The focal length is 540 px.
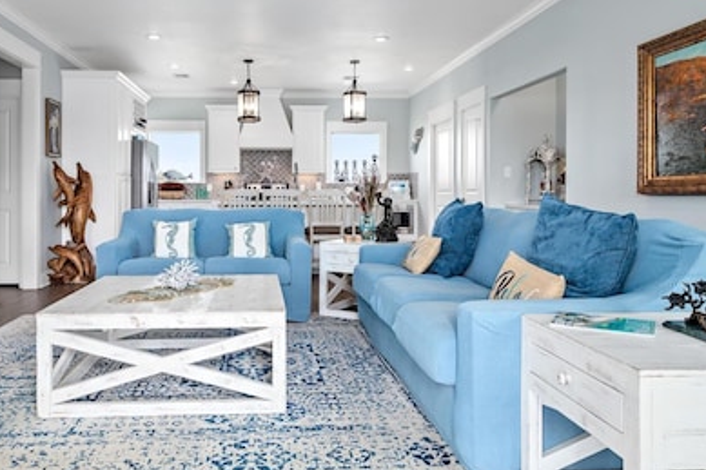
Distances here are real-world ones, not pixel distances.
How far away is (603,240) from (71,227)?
18.1ft

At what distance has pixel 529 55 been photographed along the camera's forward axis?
524cm

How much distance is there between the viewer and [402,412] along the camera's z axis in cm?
255

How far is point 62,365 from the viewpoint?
8.67 feet

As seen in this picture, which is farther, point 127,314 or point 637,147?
point 637,147

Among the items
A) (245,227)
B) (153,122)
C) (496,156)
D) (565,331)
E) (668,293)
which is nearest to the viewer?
(565,331)

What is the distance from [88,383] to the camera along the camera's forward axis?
2.38 metres

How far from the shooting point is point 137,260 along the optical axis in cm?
409

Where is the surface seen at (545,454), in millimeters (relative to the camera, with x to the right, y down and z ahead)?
(641, 741, 1964)

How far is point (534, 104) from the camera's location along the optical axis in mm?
6533

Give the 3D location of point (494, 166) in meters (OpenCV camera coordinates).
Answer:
(1.55, -0.78, 6.25)

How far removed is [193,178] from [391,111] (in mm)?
3447

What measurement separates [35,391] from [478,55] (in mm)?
5617

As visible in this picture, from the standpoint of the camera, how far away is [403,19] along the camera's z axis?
17.1 ft

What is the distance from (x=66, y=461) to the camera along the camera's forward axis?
77.3 inches

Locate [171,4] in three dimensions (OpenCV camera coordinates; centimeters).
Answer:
(-161, -204, 457)

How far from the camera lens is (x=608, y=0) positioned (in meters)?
4.07

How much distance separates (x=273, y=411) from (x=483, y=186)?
4575 millimetres

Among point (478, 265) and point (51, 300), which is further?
point (51, 300)

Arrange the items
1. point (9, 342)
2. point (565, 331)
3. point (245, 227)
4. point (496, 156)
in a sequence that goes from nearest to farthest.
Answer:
1. point (565, 331)
2. point (9, 342)
3. point (245, 227)
4. point (496, 156)

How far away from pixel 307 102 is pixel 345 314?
204 inches

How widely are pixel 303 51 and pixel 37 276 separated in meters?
3.90

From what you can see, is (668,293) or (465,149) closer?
(668,293)
